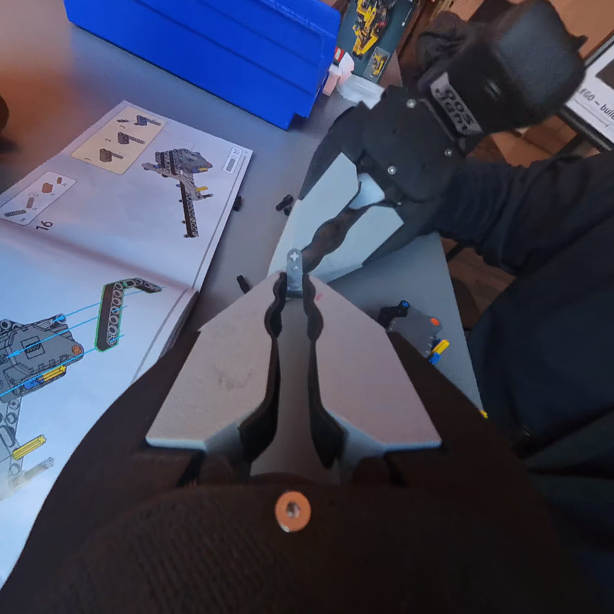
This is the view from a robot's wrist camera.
Query: I want the one farther from the camera, the spot at (519, 381) or the spot at (239, 101).
Result: The spot at (239, 101).
Query: The spot at (114, 286) or the spot at (116, 17): which one is farther away from the camera?
Result: The spot at (116, 17).
Query: Depth reading at the spot at (105, 63)? A rough figure will do.
Result: Around 12 inches.
Query: For the log: distance between the spot at (358, 162) and the spot at (605, 339)? A rough figure will do.
Result: Around 9 inches.
Query: Quick one: depth of the spot at (358, 162)? A rough figure will do.
Result: Around 8 inches.
Query: Could you estimate how far the spot at (605, 339) is from the camera? A rough figure will do.
Result: Around 9 inches.
